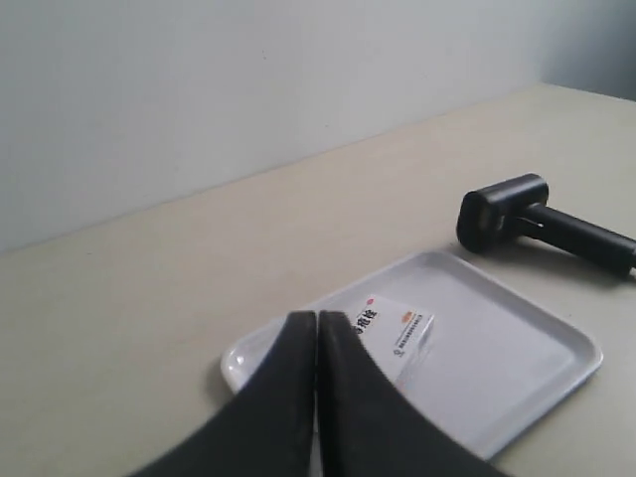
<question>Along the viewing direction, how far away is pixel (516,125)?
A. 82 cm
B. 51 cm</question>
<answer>A.</answer>
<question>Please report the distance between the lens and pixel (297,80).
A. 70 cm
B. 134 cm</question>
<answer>A.</answer>
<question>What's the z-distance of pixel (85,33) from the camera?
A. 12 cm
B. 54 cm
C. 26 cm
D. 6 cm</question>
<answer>B.</answer>
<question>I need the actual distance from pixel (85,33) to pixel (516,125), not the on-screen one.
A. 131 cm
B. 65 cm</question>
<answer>B.</answer>
